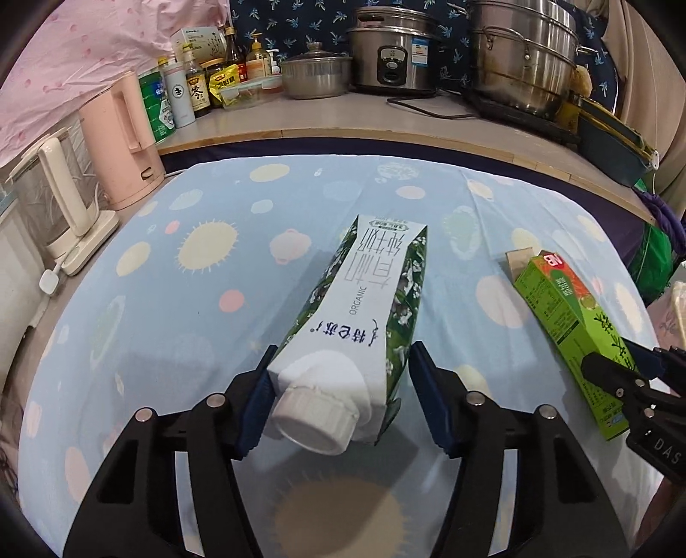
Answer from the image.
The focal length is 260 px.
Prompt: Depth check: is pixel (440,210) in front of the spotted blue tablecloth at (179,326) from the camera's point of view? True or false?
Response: false

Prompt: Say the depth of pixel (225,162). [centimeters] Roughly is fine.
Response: 35cm

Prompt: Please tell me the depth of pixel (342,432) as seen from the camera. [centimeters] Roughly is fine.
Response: 8cm

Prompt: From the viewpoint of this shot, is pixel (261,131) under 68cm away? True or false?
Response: true

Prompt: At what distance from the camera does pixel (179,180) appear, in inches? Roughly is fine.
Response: 13in

